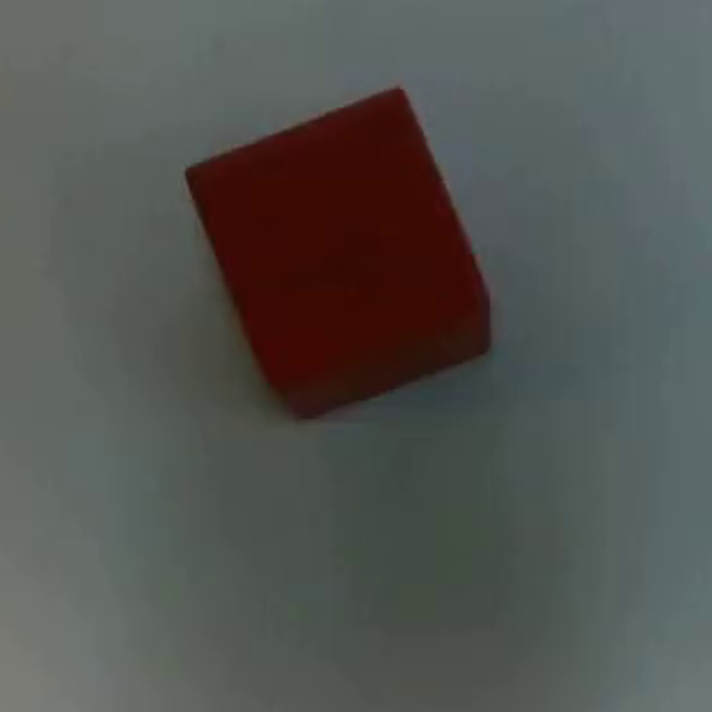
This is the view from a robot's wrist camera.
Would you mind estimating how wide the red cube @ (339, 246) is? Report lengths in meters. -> Approx. 0.047 meters.
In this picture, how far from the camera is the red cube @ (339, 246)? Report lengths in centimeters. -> Approx. 27.8 centimeters.
